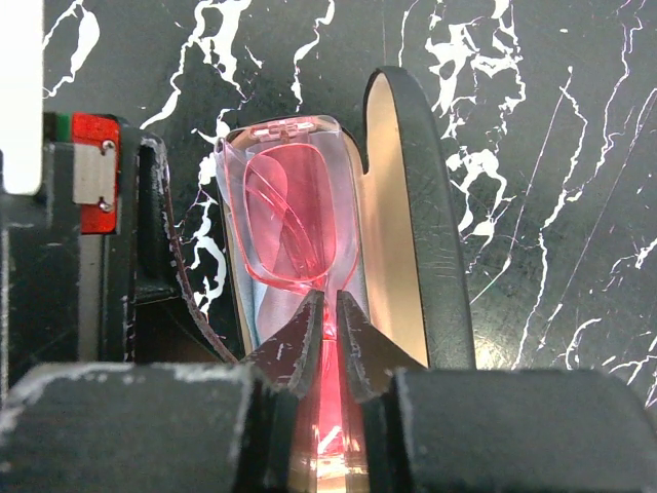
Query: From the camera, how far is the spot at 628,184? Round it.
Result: Approx. 7 inches
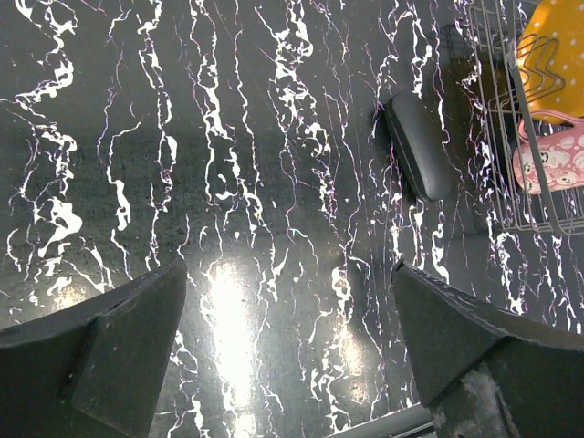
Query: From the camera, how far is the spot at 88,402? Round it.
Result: Approx. 3 inches
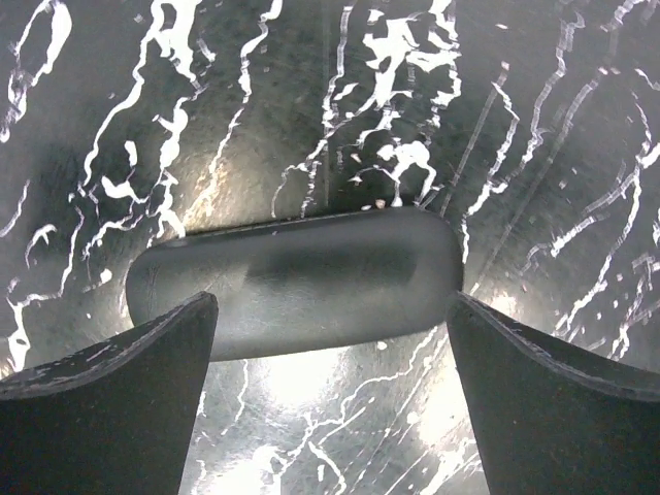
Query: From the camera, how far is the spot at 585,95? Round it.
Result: Approx. 8 inches
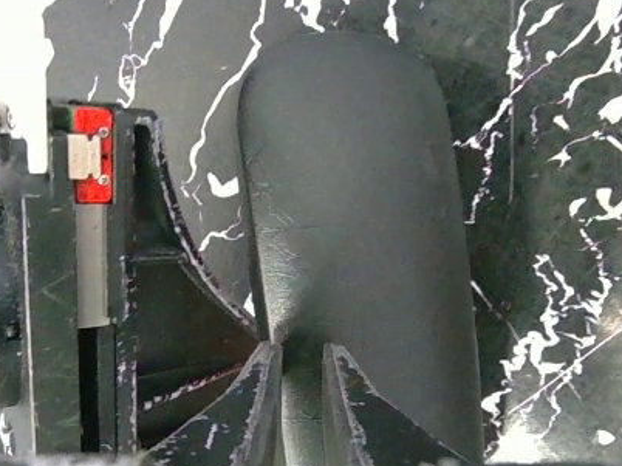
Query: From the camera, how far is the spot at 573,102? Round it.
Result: Approx. 8 inches
